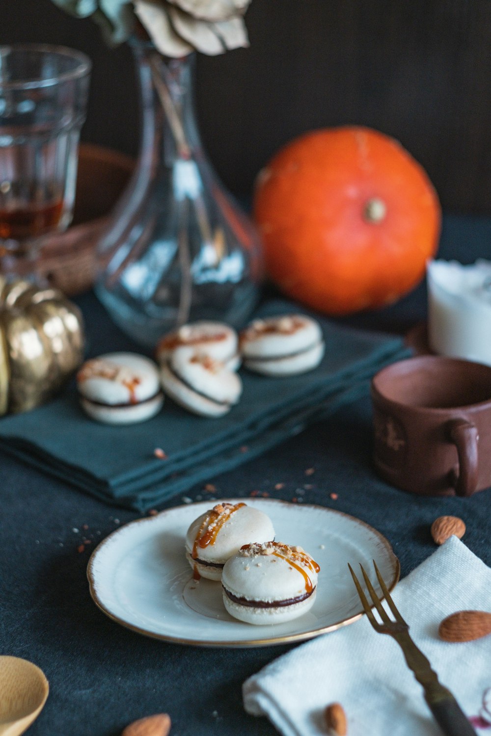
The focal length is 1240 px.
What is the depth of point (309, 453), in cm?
79.3
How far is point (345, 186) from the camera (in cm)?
100.0
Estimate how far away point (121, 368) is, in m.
0.82
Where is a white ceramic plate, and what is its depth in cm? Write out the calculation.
Location: (197, 609)
Edge pixels: (91, 587), (398, 562)
Apparent size = sqrt((398 - 91)**2 + (587 - 562)**2) = 308 px
Real size ~ 15.7 cm
Distance from the camera = focal length * real size / apparent size = 1240 * 15.7 / 308 = 63.2 cm
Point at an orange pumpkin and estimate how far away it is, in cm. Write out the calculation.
Location: (345, 219)
Edge pixels: (292, 141), (398, 296)
Apparent size = sqrt((398 - 292)**2 + (296 - 141)**2) = 188 px
Real size ~ 15.3 cm
Distance from the camera = focal length * real size / apparent size = 1240 * 15.3 / 188 = 100.9 cm
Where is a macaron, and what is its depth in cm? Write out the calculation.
Location: (269, 583)
Edge pixels: (223, 590), (316, 575)
Apparent size = sqrt((316 - 223)**2 + (590 - 575)**2) = 94 px
Real size ~ 4.5 cm
Distance from the camera = focal length * real size / apparent size = 1240 * 4.5 / 94 = 59.4 cm
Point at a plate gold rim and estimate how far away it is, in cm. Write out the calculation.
Location: (241, 643)
Edge pixels: (91, 596), (398, 574)
Apparent size = sqrt((398 - 91)**2 + (596 - 574)**2) = 308 px
Real size ~ 14.3 cm
Distance from the camera = focal length * real size / apparent size = 1240 * 14.3 / 308 = 57.6 cm
